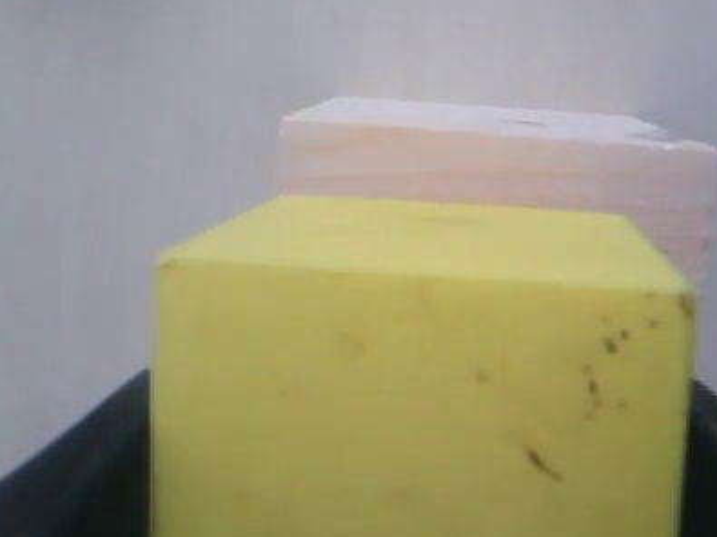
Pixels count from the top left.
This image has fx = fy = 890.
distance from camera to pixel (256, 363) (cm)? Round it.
It's about 10 centimeters away.
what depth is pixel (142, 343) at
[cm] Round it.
It's roughly 26 centimeters from the lens.
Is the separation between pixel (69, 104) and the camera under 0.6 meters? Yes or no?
Yes
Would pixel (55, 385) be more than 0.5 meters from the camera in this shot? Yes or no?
No
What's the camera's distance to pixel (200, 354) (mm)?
Depth: 99 millimeters.
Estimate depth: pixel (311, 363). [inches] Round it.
Looks like 4 inches.
